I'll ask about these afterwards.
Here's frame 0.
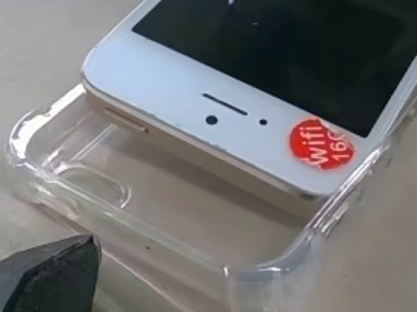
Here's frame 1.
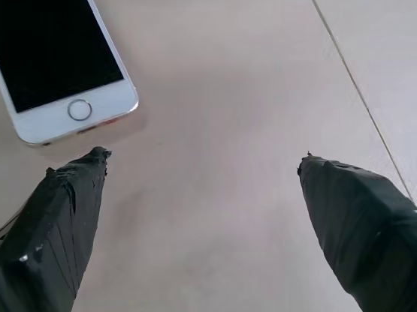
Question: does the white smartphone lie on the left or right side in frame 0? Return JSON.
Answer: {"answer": "right"}

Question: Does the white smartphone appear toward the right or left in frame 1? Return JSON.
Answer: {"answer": "left"}

